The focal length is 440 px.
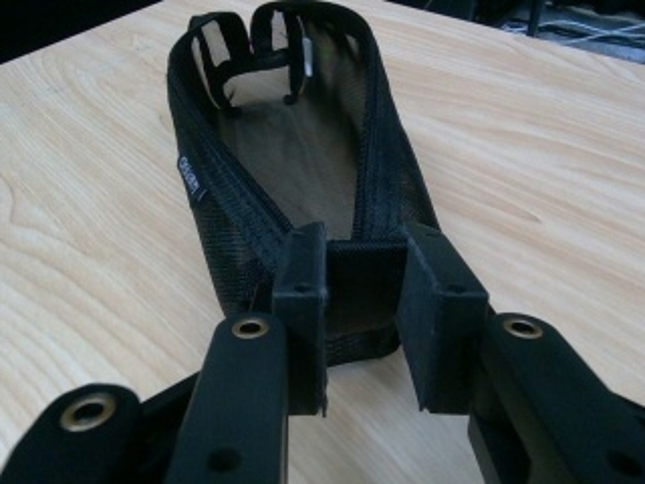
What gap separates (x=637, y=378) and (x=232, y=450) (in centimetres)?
16.7

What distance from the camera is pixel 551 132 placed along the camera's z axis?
0.259m

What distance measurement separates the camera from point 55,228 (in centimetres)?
22.3

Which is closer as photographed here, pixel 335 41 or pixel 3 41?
pixel 335 41

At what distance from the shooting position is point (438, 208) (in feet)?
0.723

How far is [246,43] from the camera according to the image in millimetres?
267

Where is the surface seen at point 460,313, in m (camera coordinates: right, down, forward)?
(0.024, 0.012, 0.075)

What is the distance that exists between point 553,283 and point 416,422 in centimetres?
8.8

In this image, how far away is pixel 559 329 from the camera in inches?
6.79

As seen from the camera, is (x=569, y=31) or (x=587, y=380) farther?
(x=569, y=31)

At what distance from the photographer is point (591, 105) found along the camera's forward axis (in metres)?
0.277

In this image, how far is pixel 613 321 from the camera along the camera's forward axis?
17.4 cm

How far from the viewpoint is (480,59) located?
32.4 cm

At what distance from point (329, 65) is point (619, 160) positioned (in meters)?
0.171

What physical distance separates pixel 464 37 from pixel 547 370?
0.349m

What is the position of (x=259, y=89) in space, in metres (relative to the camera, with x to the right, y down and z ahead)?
(-0.042, -0.100, 0.287)

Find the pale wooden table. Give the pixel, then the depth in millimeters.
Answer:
(23, 251), 213 millimeters

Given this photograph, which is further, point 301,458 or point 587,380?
point 301,458
